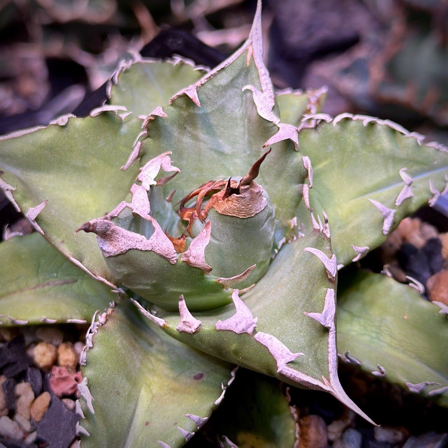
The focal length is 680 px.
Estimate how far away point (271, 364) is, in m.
0.14
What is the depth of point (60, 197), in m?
0.17
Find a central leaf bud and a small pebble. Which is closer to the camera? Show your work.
Central leaf bud: at (234, 225), depth: about 15.7 cm
Small pebble: at (24, 398), depth: about 18.6 cm
Comparison: 15.7 < 18.6
Closer to the camera: central leaf bud
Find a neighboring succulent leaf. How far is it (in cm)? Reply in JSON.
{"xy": [280, 320], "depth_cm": 15.0}
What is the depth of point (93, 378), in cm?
15.6
